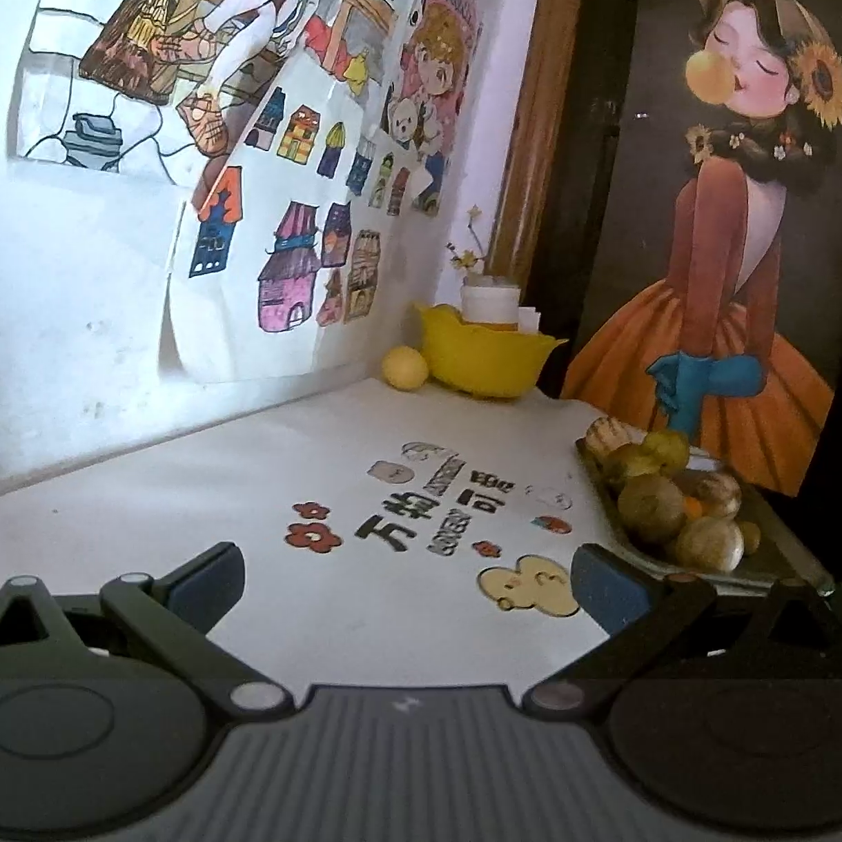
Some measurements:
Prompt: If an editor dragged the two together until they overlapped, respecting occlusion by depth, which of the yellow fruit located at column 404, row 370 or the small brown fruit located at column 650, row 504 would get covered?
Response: the yellow fruit

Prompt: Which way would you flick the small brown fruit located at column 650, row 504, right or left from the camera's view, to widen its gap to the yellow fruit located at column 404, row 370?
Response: right

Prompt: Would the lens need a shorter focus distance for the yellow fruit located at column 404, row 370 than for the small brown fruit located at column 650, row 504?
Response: no

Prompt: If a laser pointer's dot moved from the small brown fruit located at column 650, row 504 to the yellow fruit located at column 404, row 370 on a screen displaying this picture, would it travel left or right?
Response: left

